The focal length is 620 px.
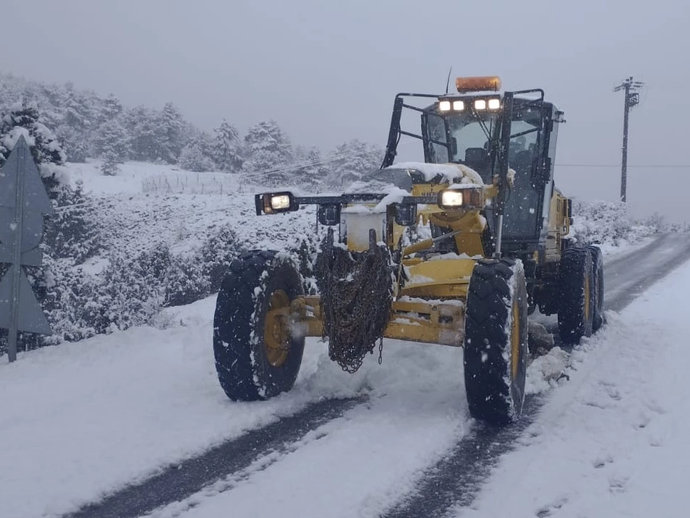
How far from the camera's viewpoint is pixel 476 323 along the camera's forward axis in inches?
168

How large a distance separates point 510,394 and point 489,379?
20cm

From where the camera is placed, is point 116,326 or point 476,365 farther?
point 116,326

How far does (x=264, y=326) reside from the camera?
190 inches

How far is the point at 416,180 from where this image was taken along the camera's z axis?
513 cm

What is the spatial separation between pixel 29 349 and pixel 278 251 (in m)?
4.80

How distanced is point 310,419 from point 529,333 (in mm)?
2830

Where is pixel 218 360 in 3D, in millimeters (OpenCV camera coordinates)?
(-953, 763, 4691)

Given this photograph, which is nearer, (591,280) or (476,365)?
(476,365)

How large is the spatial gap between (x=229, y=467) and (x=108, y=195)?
24.9m

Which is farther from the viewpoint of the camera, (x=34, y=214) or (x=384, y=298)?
(x=34, y=214)

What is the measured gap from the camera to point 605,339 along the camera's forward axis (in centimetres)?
763

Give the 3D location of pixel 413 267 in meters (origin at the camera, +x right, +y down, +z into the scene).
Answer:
(0.55, 0.07, 4.93)

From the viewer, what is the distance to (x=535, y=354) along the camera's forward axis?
6185 millimetres

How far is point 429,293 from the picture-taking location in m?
5.06

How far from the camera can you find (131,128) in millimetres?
53220

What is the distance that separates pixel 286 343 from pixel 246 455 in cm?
137

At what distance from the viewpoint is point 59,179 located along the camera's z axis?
9.95 meters

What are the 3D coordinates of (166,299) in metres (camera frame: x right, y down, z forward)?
(-3.73, 0.85, 12.96)

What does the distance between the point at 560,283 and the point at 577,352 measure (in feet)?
3.47

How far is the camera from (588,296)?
760 centimetres

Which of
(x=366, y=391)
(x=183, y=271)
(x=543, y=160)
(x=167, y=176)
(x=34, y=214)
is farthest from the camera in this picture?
(x=167, y=176)

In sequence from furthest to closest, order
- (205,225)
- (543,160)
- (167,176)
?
(167,176) > (205,225) > (543,160)
